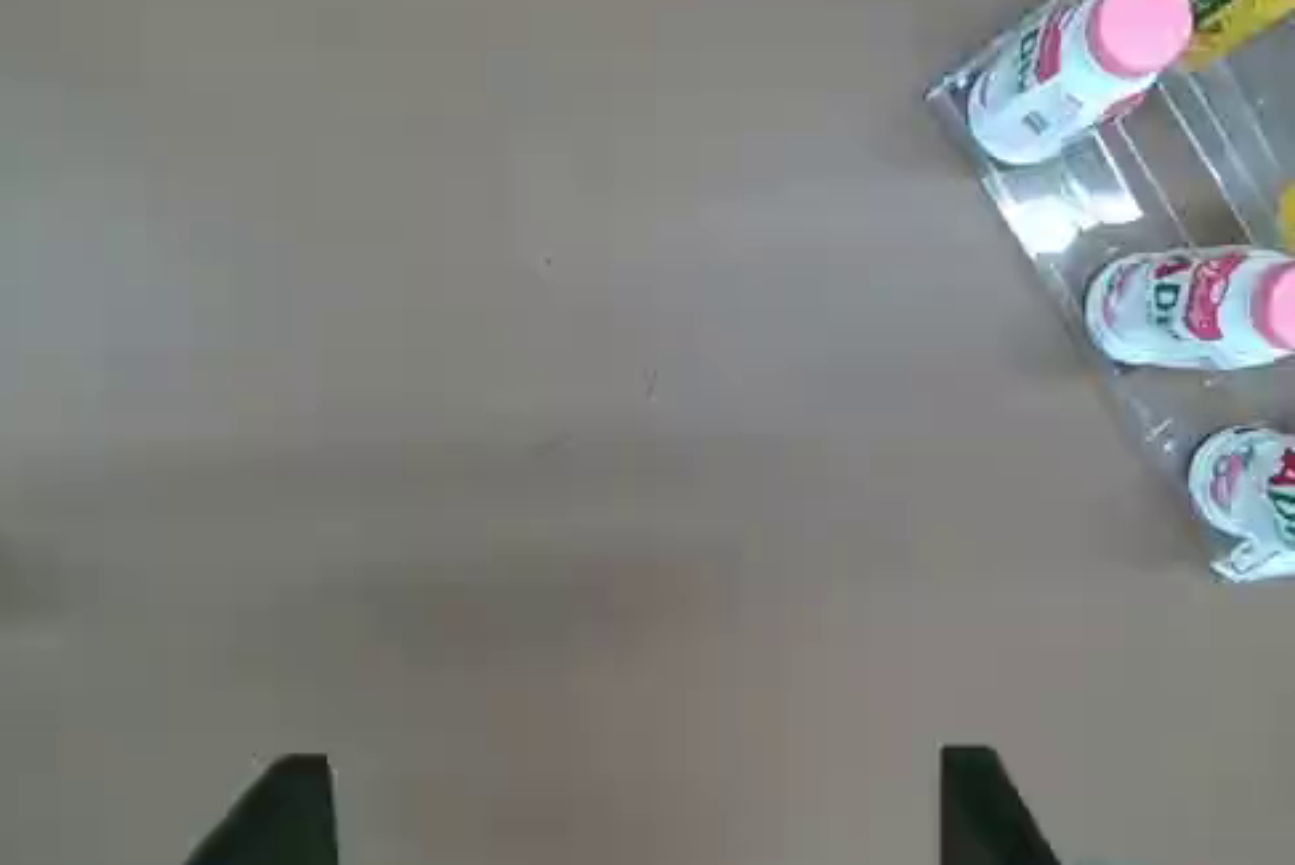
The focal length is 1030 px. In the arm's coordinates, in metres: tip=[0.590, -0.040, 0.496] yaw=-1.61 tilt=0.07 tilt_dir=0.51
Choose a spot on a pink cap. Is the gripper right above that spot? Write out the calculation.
Pink cap: at (1139, 19)
Going straight down, the gripper lands at: (720, 439)
Gap right in the image ~ 0.178 m
Gap up in the image ~ 0.190 m
Image right, in the arm's axes = (cos(yaw), sin(yaw)) = (cos(-1.61), sin(-1.61)) = (-0.039, -0.999)
Image up, in the arm's axes = (-sin(yaw), cos(yaw)) = (0.999, -0.039)
Move = gap right * image right + gap up * image up = 0.178 * (-0.039, -0.999) + 0.190 * (0.999, -0.039) = (0.183, -0.185) m
Target = tip + move = (0.590, -0.040) + (0.183, -0.185) = (0.773, -0.225) m
Length of the move = sqrt(0.183**2 + (-0.185)**2) = 0.260 m
Lined up (within 0.02 m)? 0.260 >= 0.02, so no
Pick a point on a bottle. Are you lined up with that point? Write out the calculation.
Bottle: at (1086, 59)
Going straight down, the gripper lands at: (720, 439)
Gap right in the image ~ 0.163 m
Gap up in the image ~ 0.181 m
Image right, in the arm's axes = (cos(yaw), sin(yaw)) = (cos(-1.61), sin(-1.61)) = (-0.039, -0.999)
Image up, in the arm's axes = (-sin(yaw), cos(yaw)) = (0.999, -0.039)
Move = gap right * image right + gap up * image up = 0.163 * (-0.039, -0.999) + 0.181 * (0.999, -0.039) = (0.174, -0.170) m
Target = tip + move = (0.590, -0.040) + (0.174, -0.170) = (0.764, -0.210) m
Length of the move = sqrt(0.174**2 + (-0.170)**2) = 0.243 m
Lined up (within 0.02 m)? 0.243 >= 0.02, so no
